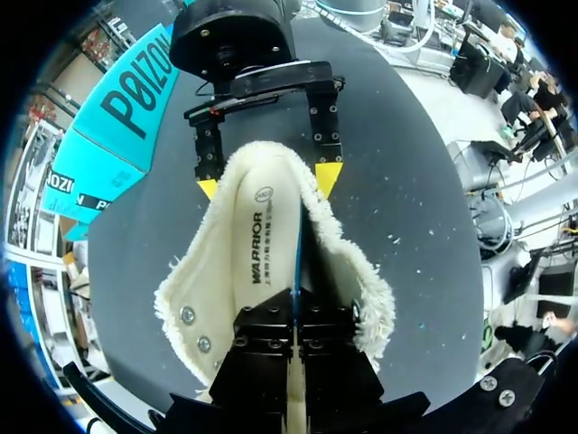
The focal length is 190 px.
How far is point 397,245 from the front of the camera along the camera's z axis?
0.145m

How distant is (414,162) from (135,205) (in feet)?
1.157

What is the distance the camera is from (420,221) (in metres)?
0.145

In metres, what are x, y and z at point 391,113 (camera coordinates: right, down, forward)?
(0.110, -0.123, 0.171)

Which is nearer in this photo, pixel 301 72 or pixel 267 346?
pixel 267 346

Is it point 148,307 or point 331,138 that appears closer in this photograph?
point 331,138

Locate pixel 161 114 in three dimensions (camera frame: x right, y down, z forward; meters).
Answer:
(-0.235, -0.190, 0.236)

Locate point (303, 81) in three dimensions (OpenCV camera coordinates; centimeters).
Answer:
(0.7, -9.7, 10.6)

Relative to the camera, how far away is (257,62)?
0.339ft

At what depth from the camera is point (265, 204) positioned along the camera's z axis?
132mm

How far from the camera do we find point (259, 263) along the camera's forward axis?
11.4cm

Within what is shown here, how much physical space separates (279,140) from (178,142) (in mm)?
150

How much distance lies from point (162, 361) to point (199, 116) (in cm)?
29.1

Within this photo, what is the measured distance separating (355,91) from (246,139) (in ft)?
0.472

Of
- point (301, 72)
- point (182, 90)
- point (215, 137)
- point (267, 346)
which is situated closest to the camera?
point (267, 346)

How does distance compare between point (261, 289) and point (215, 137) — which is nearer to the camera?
point (261, 289)

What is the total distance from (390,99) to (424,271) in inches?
7.72

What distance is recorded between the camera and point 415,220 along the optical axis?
0.146 meters

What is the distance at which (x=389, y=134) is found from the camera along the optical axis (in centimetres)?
16.6

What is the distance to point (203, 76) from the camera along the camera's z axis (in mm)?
102

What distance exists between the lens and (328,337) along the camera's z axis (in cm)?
6.8

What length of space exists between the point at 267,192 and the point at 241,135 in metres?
0.103

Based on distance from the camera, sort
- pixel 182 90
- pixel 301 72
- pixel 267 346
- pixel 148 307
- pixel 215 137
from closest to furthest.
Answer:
pixel 267 346
pixel 301 72
pixel 215 137
pixel 148 307
pixel 182 90
